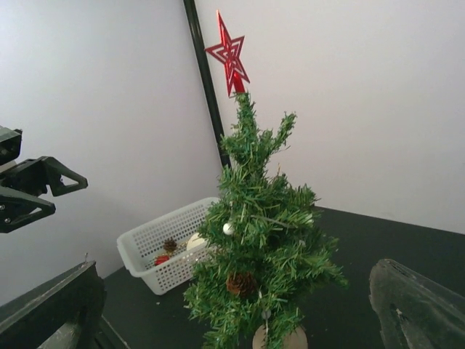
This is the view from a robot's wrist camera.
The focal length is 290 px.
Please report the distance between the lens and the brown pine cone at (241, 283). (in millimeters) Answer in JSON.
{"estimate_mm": 365}
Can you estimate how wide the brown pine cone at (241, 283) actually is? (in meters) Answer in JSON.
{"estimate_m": 0.038}
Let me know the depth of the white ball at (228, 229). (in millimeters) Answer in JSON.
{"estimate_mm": 352}
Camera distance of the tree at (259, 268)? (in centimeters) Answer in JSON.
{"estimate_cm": 38.5}
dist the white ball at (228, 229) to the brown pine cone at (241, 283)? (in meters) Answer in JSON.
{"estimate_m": 0.076}
